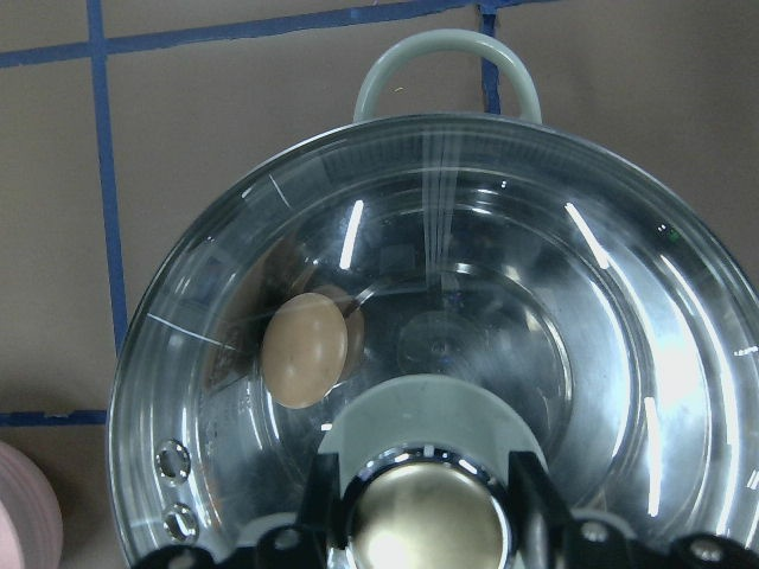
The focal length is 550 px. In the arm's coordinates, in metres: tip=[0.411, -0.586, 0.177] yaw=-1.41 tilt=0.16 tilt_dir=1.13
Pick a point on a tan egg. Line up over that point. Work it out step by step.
Tan egg: pixel (304, 350)
Where the gripper would land: (424, 487)
Error right in the picture ~ -0.063 m
Error up in the picture ~ 0.028 m
Picture right, in the arm's axes = (cos(yaw), sin(yaw)) = (cos(-1.41), sin(-1.41)) = (0.160, -0.987)
Picture up, in the arm's axes = (-sin(yaw), cos(yaw)) = (0.987, 0.160)
Move = error right * picture right + error up * picture up = -0.063 * (0.160, -0.987) + 0.028 * (0.987, 0.160) = (0.018, 0.067) m
Target = tip + move = (0.411, -0.586) + (0.018, 0.067) = (0.429, -0.519) m
Distance to move = sqrt(0.018**2 + 0.067**2) = 0.069 m
Already lined up (within 0.02 m)? 0.069 >= 0.02, so no
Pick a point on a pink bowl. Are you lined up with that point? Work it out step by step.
Pink bowl: pixel (30, 512)
Where the gripper would land: (424, 487)
Error right in the picture ~ -0.232 m
Error up in the picture ~ -0.067 m
Picture right, in the arm's axes = (cos(yaw), sin(yaw)) = (cos(-1.41), sin(-1.41)) = (0.160, -0.987)
Picture up, in the arm's axes = (-sin(yaw), cos(yaw)) = (0.987, 0.160)
Move = error right * picture right + error up * picture up = -0.232 * (0.160, -0.987) + (-0.067) * (0.987, 0.160) = (-0.103, 0.218) m
Target = tip + move = (0.411, -0.586) + (-0.103, 0.218) = (0.308, -0.368) m
Distance to move = sqrt((-0.103)**2 + 0.218**2) = 0.241 m
Lined up (within 0.02 m)? 0.241 >= 0.02, so no
